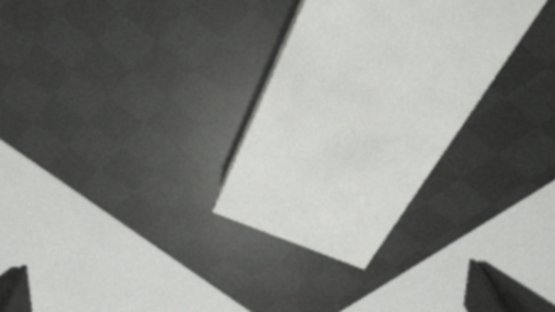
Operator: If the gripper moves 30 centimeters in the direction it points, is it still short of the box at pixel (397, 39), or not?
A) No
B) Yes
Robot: A
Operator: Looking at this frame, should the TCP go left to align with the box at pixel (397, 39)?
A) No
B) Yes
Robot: A
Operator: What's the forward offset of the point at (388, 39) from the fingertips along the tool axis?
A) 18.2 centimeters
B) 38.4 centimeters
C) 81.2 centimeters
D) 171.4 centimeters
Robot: A
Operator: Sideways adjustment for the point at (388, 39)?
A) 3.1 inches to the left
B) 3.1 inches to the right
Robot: B
